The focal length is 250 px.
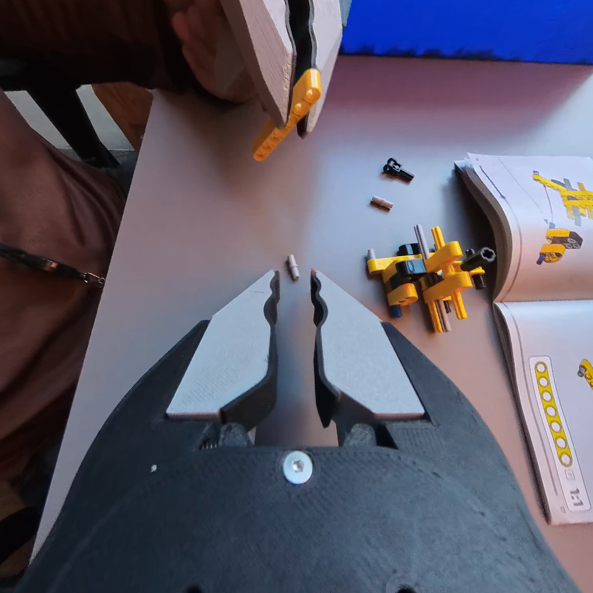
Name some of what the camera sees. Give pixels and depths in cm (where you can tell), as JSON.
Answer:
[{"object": "small grey pin", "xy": [292, 267], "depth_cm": 16.6}, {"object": "part-built yellow model", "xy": [423, 276]}, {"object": "black pin", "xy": [397, 170], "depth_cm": 18.8}, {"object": "beam", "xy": [268, 143], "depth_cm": 13.1}, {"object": "open instruction booklet", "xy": [545, 256], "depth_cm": 15.1}]

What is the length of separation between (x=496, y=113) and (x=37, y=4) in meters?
0.370

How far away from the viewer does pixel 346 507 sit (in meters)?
0.044

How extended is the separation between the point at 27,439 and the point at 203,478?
0.295m

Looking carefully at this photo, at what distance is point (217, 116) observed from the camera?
0.679 ft

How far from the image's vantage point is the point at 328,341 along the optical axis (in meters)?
0.086

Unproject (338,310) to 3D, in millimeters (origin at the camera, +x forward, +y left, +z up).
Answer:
(101, -17, -6)

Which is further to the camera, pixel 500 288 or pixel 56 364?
pixel 56 364

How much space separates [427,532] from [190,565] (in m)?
0.039

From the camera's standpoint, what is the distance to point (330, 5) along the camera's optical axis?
12.3 cm

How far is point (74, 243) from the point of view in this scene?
0.223 metres

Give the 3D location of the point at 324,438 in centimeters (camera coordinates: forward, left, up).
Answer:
(14.1, -1.6, -8.0)

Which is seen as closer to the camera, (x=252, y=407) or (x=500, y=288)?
(x=252, y=407)

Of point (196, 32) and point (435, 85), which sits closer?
point (196, 32)

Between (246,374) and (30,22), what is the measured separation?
32.6 centimetres

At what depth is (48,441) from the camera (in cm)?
24.3

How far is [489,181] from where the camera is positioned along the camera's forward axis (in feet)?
0.550

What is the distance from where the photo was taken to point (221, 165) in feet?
0.634
